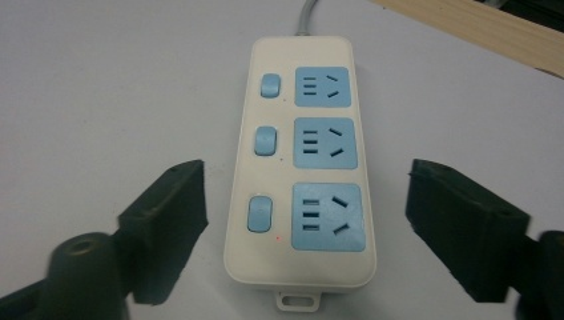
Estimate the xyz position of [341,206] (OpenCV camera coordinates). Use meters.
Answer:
(0.029, 0.023, 0.142)

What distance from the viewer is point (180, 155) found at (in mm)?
196

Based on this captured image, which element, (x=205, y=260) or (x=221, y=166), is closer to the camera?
(x=205, y=260)

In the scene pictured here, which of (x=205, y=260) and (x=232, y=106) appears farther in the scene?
(x=232, y=106)

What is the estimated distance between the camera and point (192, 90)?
226mm

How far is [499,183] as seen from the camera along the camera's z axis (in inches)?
6.94

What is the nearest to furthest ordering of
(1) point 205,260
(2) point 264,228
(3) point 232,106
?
(2) point 264,228 < (1) point 205,260 < (3) point 232,106

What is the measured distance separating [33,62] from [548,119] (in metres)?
0.410

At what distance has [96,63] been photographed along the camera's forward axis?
0.248 m

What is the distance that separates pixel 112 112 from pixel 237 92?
96 mm

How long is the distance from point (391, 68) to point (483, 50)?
8.2 cm

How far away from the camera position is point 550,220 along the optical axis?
0.536ft

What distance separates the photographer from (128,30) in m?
0.270

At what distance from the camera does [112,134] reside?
0.207m

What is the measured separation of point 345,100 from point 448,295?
11.8 centimetres

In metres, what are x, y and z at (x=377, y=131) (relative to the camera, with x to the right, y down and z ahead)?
(0.066, -0.019, 0.199)

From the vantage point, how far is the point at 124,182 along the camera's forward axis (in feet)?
0.612

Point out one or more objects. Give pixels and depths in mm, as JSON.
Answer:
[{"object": "power strip", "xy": [302, 160], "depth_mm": 155}]
